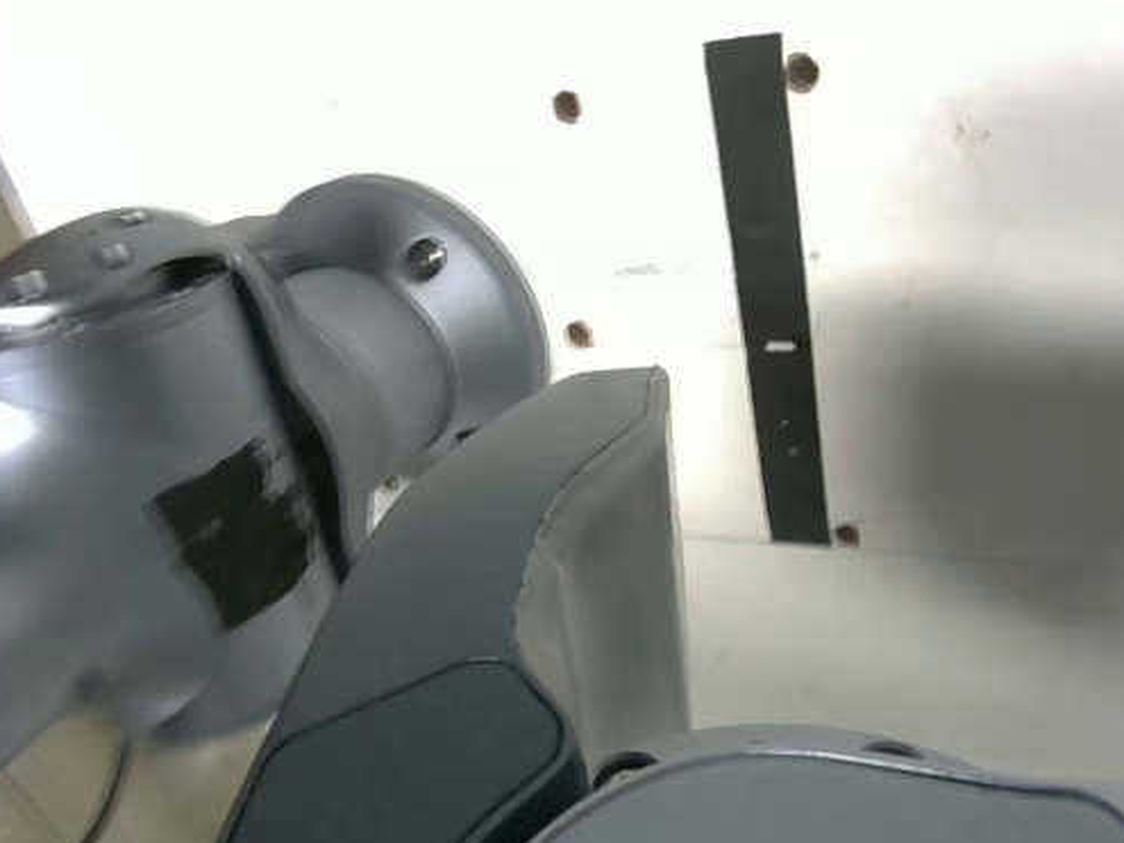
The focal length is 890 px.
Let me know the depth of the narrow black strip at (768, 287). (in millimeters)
244 millimeters, roughly.
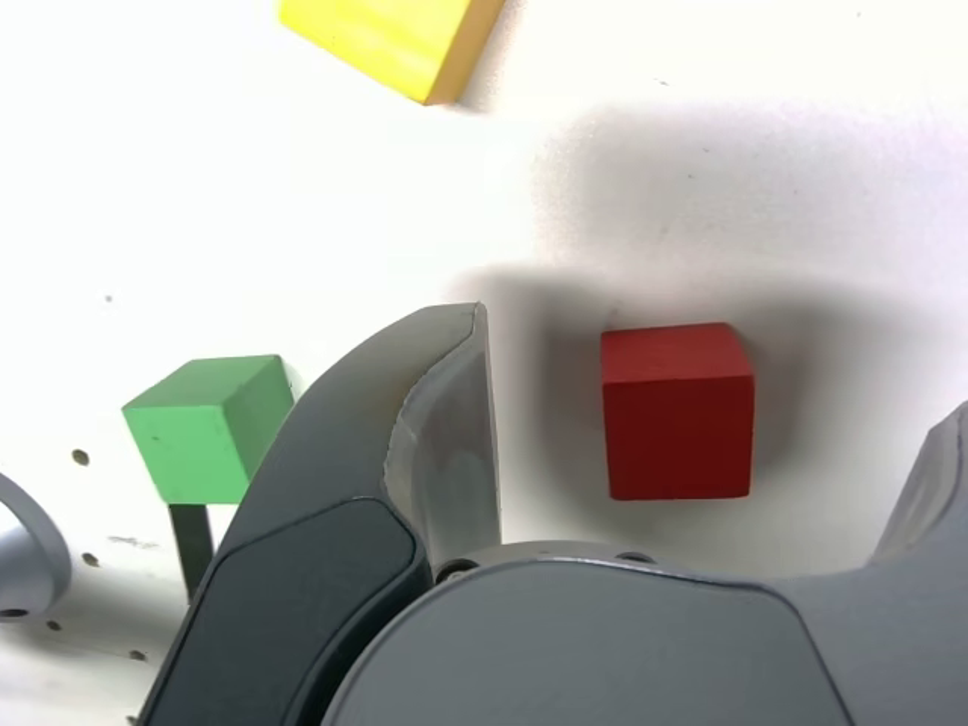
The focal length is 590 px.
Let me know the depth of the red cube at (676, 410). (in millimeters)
161 millimeters, roughly.
